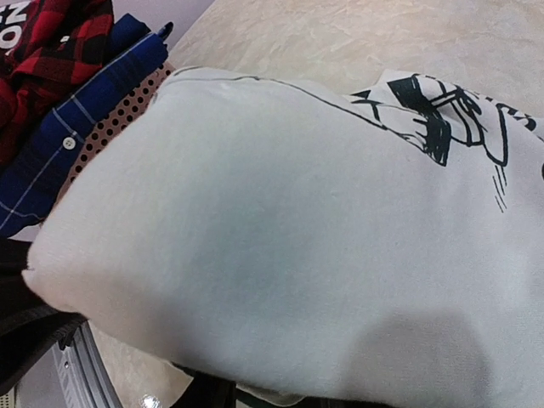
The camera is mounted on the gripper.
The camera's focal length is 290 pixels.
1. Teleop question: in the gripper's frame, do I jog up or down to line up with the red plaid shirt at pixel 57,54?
up
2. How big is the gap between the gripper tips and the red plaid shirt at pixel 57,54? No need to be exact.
295 millimetres
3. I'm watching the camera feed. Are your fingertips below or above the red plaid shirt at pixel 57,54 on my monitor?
below
